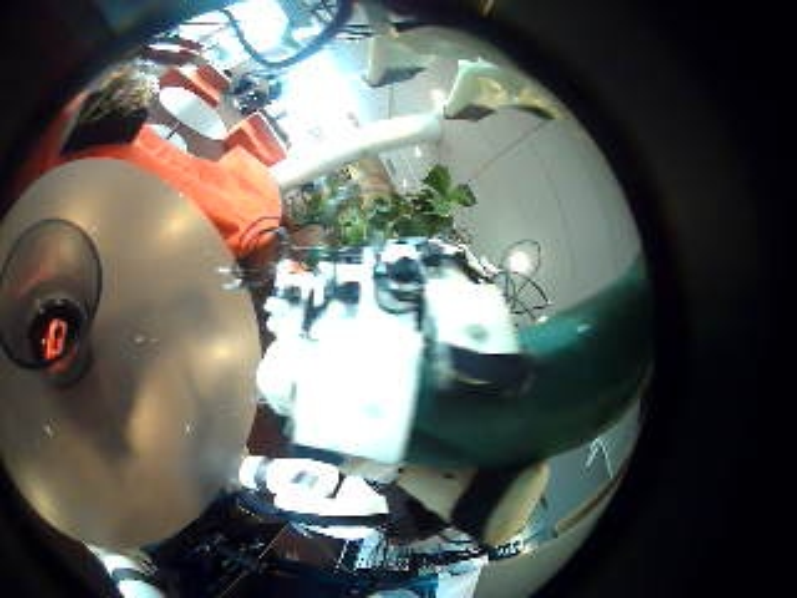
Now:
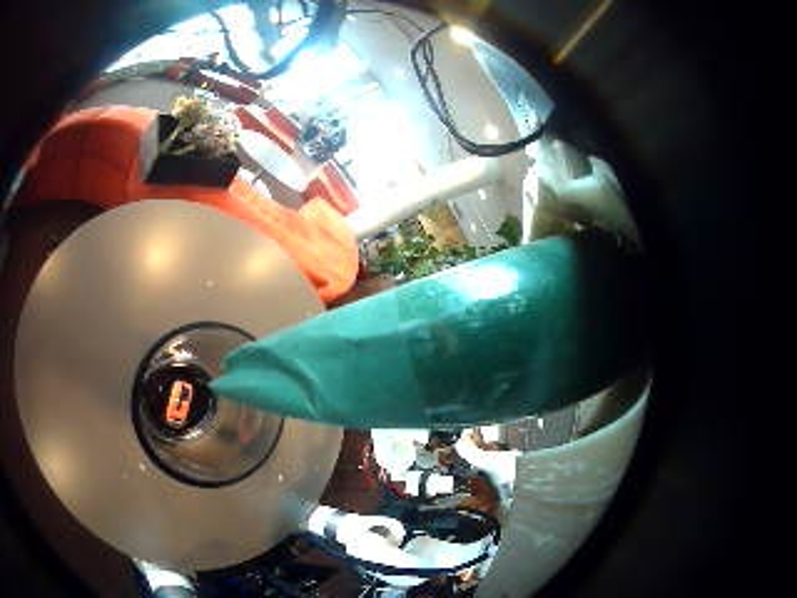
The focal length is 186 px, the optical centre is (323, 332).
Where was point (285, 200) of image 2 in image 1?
[204, 152]
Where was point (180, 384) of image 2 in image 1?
[56, 324]
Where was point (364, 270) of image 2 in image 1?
[288, 222]
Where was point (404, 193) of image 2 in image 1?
[333, 145]
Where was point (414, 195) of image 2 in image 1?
[344, 147]
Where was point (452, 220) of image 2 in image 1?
[383, 176]
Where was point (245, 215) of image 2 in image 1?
[147, 164]
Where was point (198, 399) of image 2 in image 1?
[72, 334]
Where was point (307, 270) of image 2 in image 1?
[213, 214]
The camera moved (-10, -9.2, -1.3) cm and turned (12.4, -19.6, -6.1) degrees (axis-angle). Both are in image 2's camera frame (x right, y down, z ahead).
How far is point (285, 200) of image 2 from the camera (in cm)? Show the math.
Match in image 1: (204, 152)
Lens distortion: too large to triangulate
Estimated depth ~ 226.9 cm
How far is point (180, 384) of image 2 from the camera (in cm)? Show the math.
Match in image 1: (56, 324)
Lens distortion: too large to triangulate
Estimated depth ~ 21.4 cm
